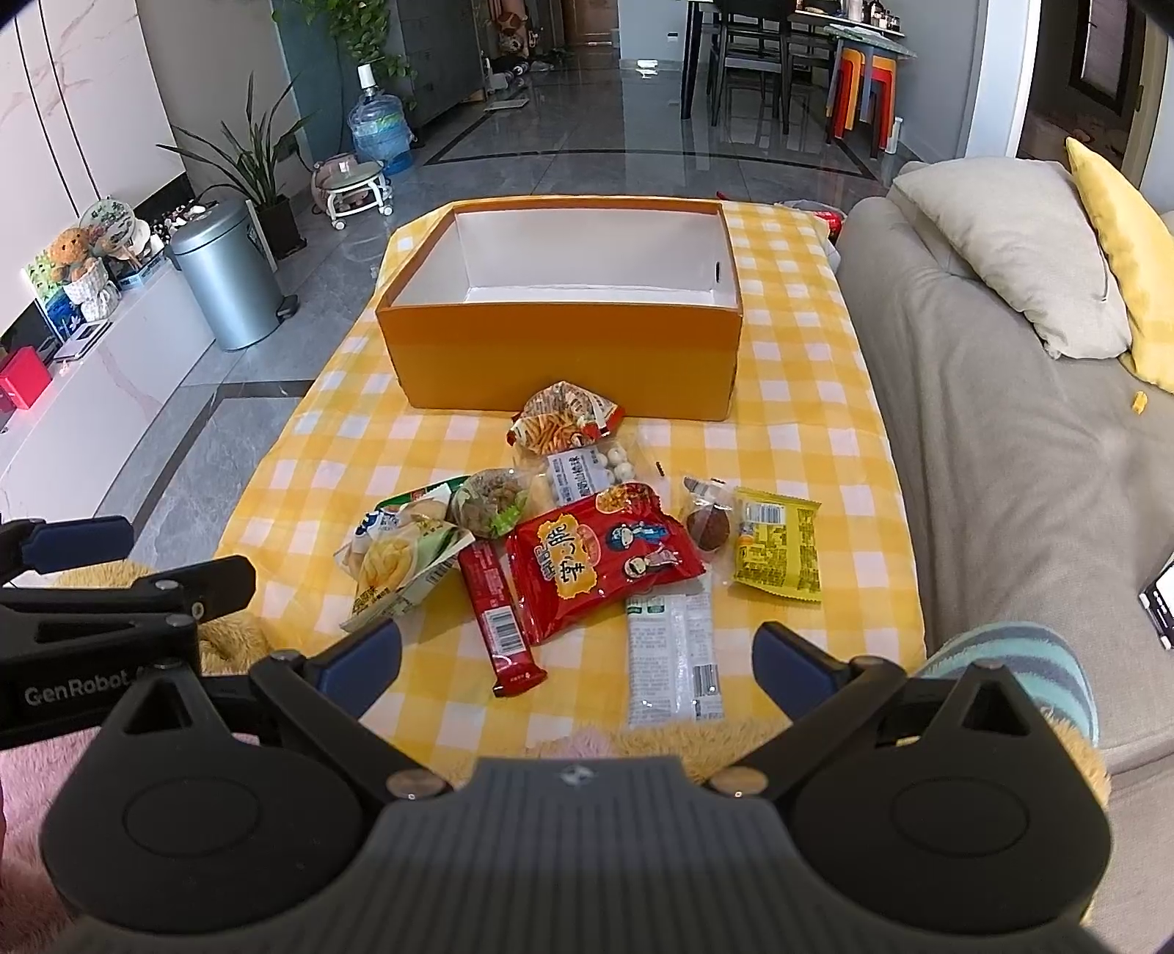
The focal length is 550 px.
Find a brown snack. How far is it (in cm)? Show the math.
Location: (706, 525)
Edge pixels: (698, 507), (721, 547)
Size in the image = √((721 − 698)² + (547 − 507)²) = 46 px
Physical size ≈ 3.3 cm
Distance = focal length × physical size ÷ size in the image = 550 × 3.3 ÷ 46 = 39.5 cm
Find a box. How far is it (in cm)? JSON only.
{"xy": [637, 263], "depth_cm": 57.8}
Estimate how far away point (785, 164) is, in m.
2.017
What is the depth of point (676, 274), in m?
0.582
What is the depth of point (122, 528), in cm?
17.3
